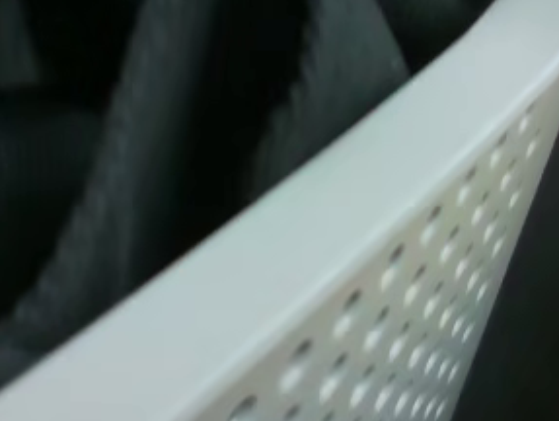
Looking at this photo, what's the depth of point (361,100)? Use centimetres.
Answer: roughly 10.6 centimetres
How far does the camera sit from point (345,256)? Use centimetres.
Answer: roughly 9.2 centimetres
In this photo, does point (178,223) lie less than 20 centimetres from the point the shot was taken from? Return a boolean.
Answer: true
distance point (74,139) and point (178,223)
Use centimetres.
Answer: roughly 3.5 centimetres
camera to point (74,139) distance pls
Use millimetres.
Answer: roughly 138 millimetres
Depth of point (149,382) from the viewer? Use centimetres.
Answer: roughly 7.9 centimetres
